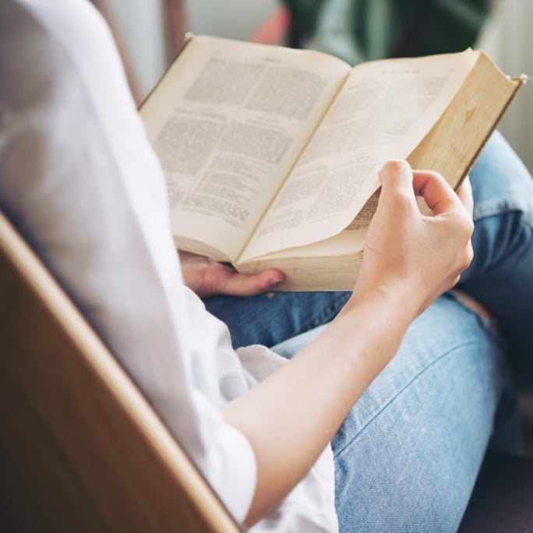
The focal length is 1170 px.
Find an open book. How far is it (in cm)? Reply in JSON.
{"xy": [306, 148], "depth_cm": 87.7}
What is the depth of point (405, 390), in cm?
80.6
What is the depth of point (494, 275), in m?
0.983
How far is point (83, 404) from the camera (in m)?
0.566
